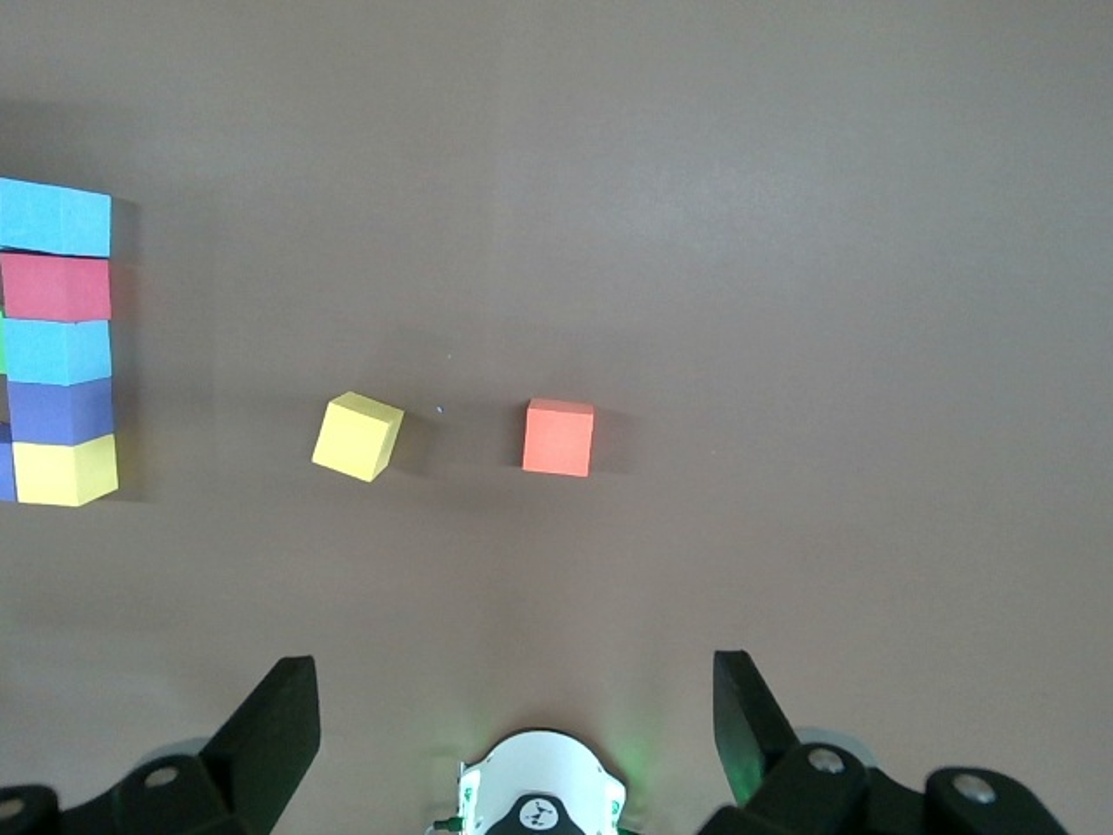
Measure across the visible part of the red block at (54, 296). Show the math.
True span ≈ 5.9 cm
Opposite edges: (53, 321), (57, 257)
Span in the image = sqrt((57 - 53)^2 + (321 - 257)^2) = 64 px
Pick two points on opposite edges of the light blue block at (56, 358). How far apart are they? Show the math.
True span ≈ 5.8 cm
Opposite edges: (56, 383), (58, 322)
Span in the image = sqrt((58 - 56)^2 + (383 - 322)^2) = 61 px
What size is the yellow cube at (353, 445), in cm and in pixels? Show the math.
True span ≈ 7.8 cm
Opposite edges: (344, 474), (370, 398)
Span in the image = sqrt((370 - 344)^2 + (474 - 398)^2) = 80 px
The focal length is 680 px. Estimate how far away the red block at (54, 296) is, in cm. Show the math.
Distance from the camera = focal length * true span / span in the image = 680 * 5.9 / 64 = 62.7 cm
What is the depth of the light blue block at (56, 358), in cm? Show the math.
Distance from the camera = focal length * true span / span in the image = 680 * 5.8 / 61 = 64.7 cm
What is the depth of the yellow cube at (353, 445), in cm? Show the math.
Distance from the camera = focal length * true span / span in the image = 680 * 7.8 / 80 = 66.3 cm
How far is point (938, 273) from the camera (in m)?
0.639
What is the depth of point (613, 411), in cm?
68.0
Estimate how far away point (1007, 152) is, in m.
0.614
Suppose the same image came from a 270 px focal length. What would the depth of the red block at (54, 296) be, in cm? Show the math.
Distance from the camera = focal length * true span / span in the image = 270 * 5.9 / 64 = 24.9 cm
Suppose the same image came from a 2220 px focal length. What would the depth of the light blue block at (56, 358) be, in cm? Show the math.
Distance from the camera = focal length * true span / span in the image = 2220 * 5.8 / 61 = 211.1 cm
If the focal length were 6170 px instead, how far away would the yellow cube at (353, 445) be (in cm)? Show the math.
Distance from the camera = focal length * true span / span in the image = 6170 * 7.8 / 80 = 601.6 cm
